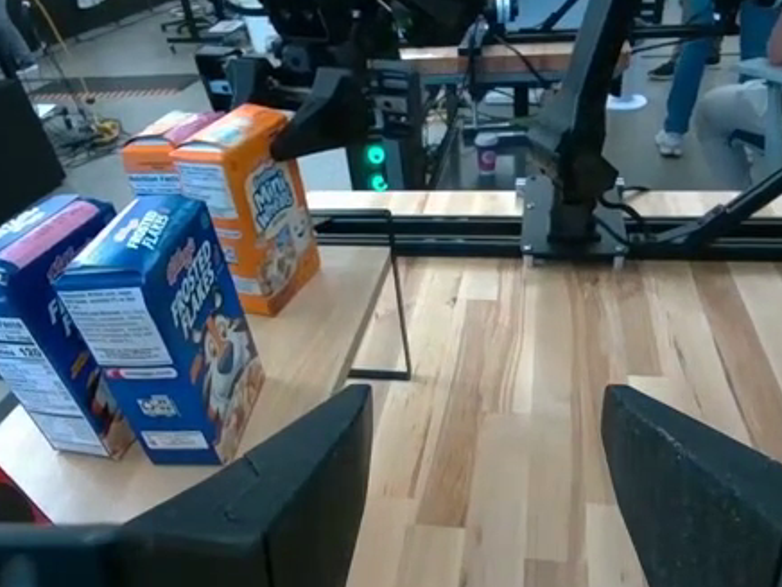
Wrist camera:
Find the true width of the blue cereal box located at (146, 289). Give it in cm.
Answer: 7.7 cm.
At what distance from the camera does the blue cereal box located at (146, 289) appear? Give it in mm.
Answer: 242 mm.
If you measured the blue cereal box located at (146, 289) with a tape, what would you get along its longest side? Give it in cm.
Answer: 13.0 cm.
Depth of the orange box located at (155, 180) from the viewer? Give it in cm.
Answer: 37.2 cm.
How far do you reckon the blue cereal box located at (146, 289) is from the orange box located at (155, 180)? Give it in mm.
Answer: 163 mm.
